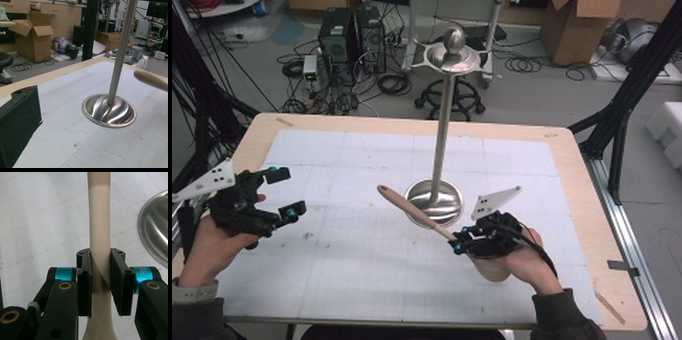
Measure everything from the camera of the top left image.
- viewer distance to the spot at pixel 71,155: 28.4 cm
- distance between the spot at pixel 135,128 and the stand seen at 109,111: 7.7 cm
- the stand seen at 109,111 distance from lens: 39.5 cm
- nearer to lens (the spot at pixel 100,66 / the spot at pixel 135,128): The spot at pixel 135,128
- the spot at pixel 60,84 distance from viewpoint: 51.8 cm
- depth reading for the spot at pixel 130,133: 33.9 cm
